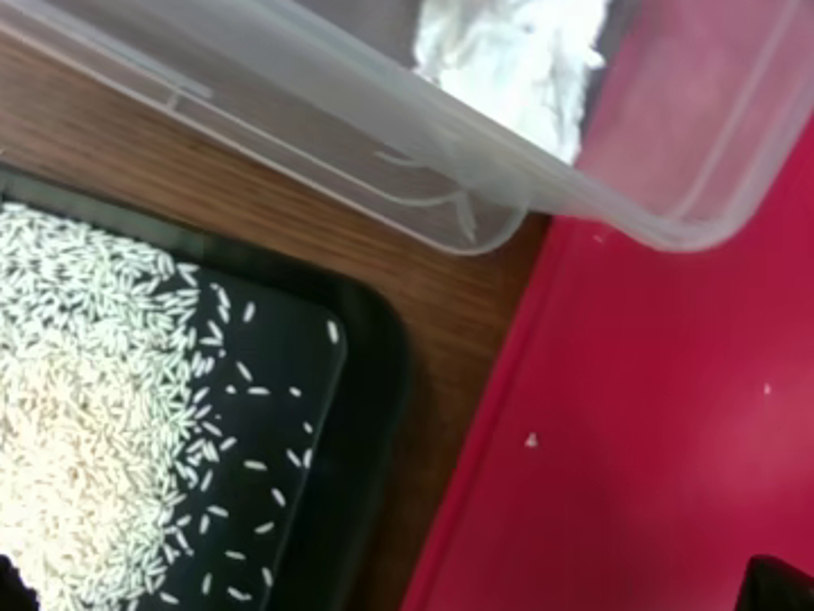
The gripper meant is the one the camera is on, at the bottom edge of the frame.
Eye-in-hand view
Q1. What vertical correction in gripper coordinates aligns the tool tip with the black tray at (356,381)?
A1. down: 1.9 in

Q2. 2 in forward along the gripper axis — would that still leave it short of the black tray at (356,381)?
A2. yes

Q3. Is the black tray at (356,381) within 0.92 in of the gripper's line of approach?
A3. no

